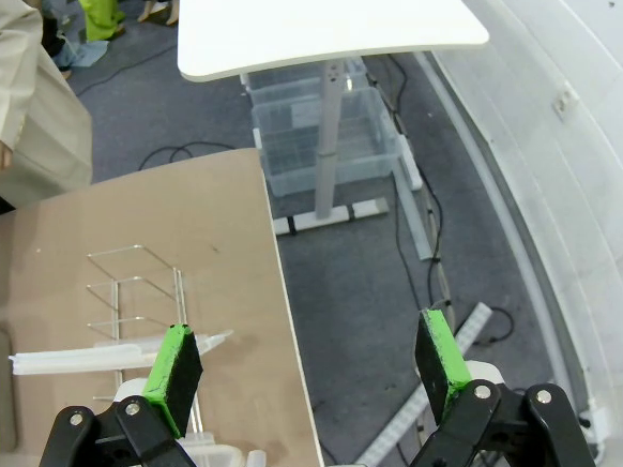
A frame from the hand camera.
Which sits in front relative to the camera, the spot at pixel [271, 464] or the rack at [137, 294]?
The spot at pixel [271, 464]
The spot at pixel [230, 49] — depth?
629 mm
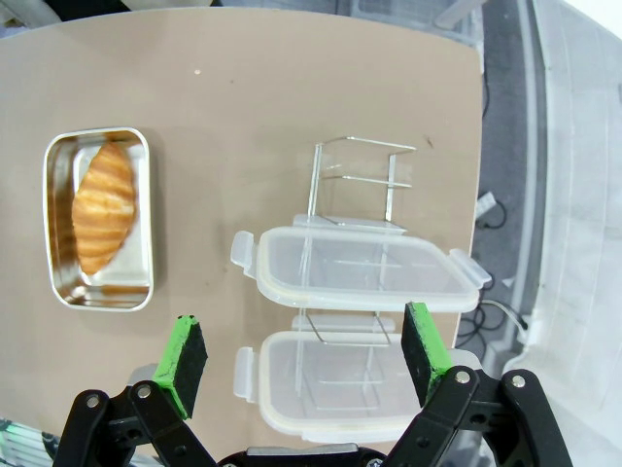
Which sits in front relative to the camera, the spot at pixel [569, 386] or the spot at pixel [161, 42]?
The spot at pixel [161, 42]
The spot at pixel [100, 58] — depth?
329 mm
